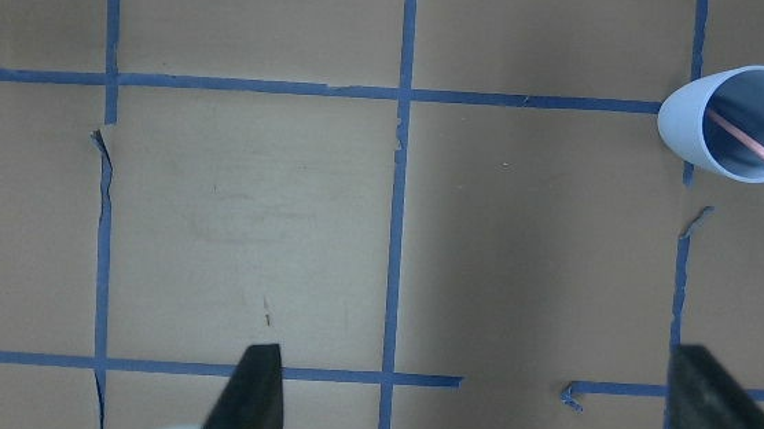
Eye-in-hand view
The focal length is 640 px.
Q1. gripper cam: up or down to line up with the cup at (757, 98)?
A1. up

Q2. Need the left-right offset of the cup at (757, 98) wrt the fingertips. Report lengths in cm.
A2. right by 23.7 cm

Q3. How deep is the cup at (757, 98) relative to the fingertips, in the gripper's pointing direction in cm?
A3. 31.7 cm

